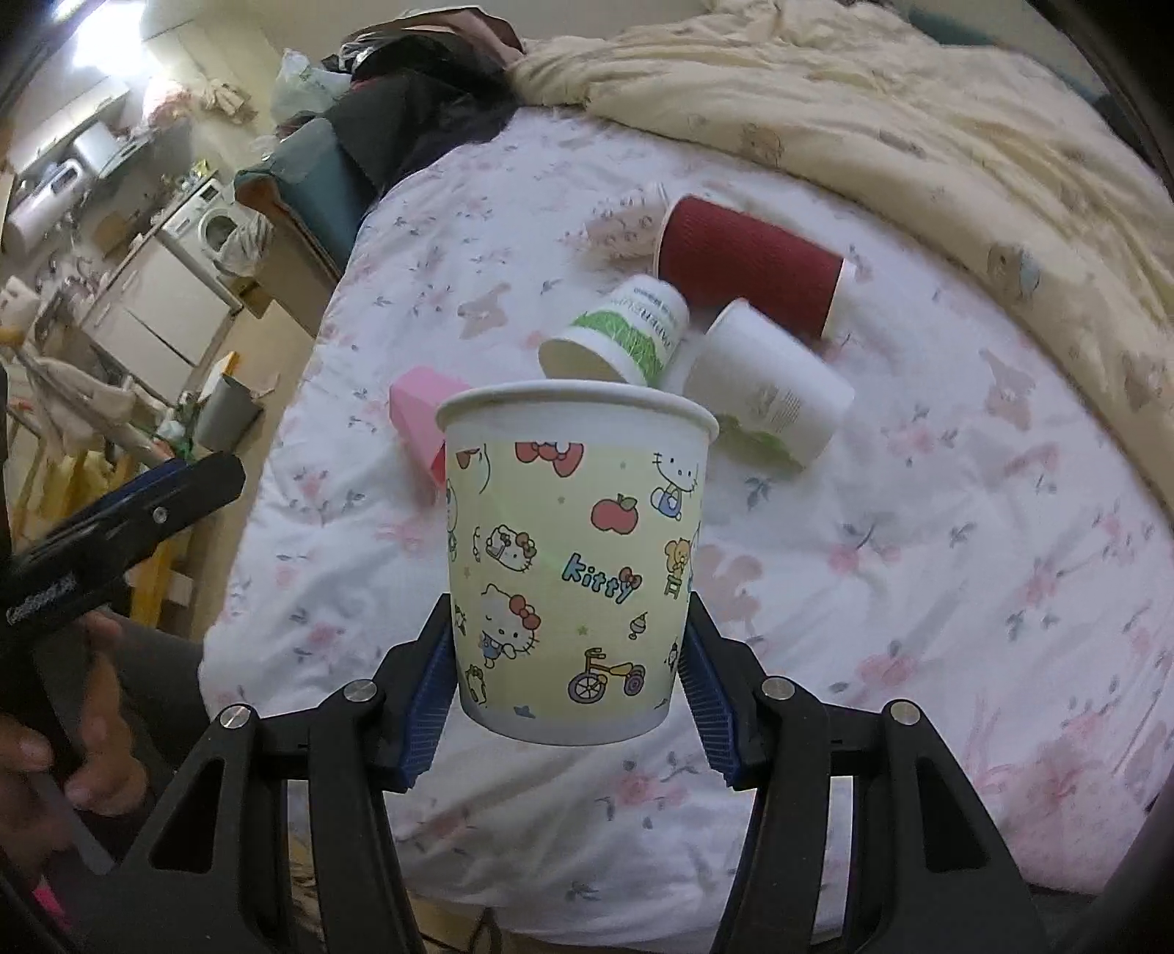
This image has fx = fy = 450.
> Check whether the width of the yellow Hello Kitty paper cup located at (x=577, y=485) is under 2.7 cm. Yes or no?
No
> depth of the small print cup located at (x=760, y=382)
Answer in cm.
20 cm
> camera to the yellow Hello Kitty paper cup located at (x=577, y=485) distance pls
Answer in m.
0.08 m
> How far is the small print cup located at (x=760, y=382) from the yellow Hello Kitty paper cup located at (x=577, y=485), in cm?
16 cm
